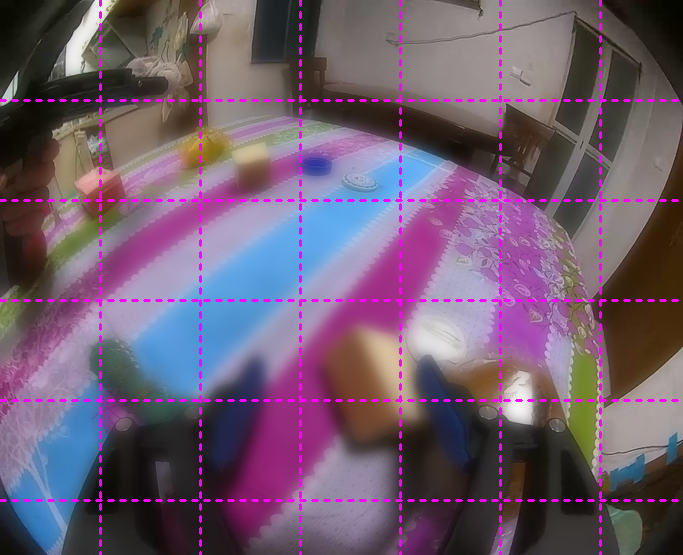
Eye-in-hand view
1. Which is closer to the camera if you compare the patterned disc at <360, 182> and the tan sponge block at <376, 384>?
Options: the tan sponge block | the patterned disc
the tan sponge block
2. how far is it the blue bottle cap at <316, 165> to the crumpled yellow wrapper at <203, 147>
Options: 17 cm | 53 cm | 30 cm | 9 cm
17 cm
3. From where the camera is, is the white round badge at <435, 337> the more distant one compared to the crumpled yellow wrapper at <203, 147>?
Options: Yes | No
No
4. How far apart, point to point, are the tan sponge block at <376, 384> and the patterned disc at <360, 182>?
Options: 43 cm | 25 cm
25 cm
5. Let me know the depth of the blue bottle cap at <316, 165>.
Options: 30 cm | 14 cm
30 cm
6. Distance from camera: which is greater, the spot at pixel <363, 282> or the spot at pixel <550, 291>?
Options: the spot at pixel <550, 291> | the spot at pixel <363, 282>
the spot at pixel <550, 291>
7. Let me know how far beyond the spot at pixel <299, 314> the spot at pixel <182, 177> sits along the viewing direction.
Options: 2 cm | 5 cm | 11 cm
11 cm
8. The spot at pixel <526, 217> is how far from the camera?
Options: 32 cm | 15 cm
32 cm
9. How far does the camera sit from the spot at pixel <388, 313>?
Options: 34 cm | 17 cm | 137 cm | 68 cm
17 cm
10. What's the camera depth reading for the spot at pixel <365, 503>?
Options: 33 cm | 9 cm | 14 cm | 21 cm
9 cm
